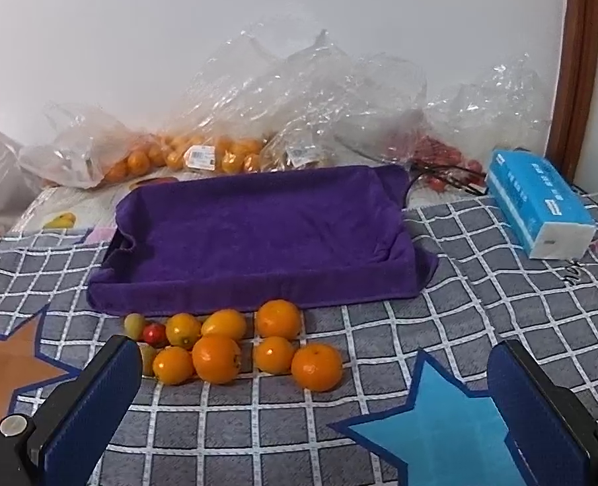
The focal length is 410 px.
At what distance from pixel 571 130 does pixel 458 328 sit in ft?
1.743

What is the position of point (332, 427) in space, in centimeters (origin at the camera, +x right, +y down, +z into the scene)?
(2.4, 14.0, 28.5)

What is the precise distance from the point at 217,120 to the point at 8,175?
0.439 meters

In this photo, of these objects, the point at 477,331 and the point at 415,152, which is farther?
the point at 415,152

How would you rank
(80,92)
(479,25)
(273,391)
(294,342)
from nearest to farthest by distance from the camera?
(273,391) → (294,342) → (479,25) → (80,92)

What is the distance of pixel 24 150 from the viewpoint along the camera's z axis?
0.448 metres

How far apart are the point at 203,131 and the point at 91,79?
26.0cm

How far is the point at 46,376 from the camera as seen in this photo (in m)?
0.326

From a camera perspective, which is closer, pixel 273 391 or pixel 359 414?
pixel 359 414

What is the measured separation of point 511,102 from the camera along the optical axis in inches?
21.02

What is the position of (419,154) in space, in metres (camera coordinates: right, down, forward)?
(0.175, -0.128, 0.567)

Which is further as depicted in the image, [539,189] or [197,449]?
[539,189]

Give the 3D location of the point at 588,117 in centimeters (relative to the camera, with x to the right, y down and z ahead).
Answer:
(52.2, -22.3, 57.4)

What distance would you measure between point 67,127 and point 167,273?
279 mm

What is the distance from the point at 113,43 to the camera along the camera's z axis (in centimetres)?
59.9

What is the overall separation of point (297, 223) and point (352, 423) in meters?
0.268

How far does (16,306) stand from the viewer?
40.3cm

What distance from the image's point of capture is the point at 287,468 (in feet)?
0.863

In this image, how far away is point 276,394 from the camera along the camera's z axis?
0.318 meters

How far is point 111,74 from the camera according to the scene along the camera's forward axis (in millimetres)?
633

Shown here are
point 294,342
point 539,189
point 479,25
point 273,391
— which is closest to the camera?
point 273,391

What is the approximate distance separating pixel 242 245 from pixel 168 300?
122mm

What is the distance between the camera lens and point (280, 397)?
315 mm
